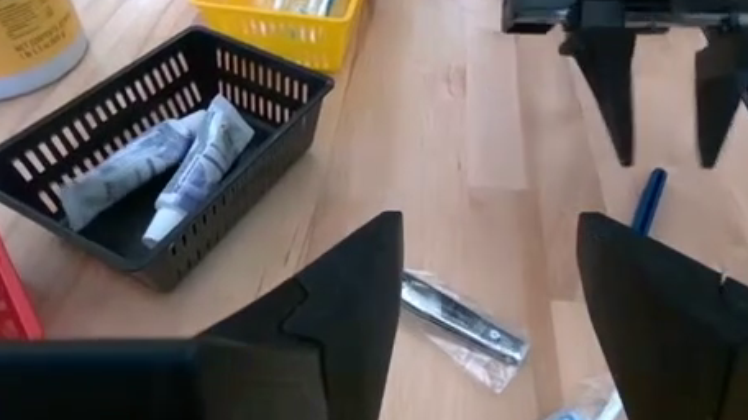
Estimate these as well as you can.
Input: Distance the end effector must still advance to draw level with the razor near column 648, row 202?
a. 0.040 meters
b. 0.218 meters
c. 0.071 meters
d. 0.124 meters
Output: b. 0.218 meters
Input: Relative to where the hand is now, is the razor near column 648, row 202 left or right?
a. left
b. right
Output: b. right
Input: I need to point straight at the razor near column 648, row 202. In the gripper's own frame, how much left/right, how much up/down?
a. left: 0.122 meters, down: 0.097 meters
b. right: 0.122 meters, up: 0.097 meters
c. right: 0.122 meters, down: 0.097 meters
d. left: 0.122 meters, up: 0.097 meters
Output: c. right: 0.122 meters, down: 0.097 meters
